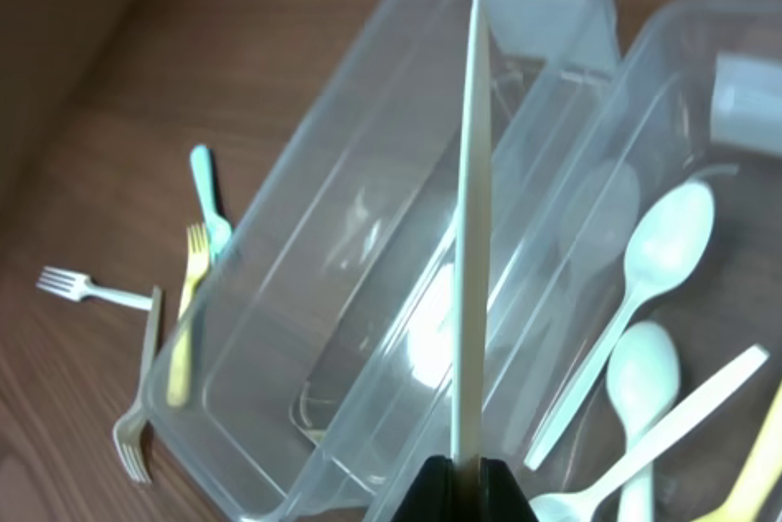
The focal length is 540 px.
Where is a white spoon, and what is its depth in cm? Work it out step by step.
Position in the image: (670, 238)
Endpoints: (526, 456), (707, 185)
Apparent size = √((707 - 526)² + (456 - 185)²) = 326 px
Real size ≈ 16.8 cm
Distance = focal length · real size / apparent size = 540 · 16.8 / 326 = 27.8 cm
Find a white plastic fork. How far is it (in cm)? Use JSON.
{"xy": [61, 281], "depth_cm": 53.3}
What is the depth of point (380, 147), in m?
0.349
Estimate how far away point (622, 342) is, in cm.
27.3
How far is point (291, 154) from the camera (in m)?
0.306
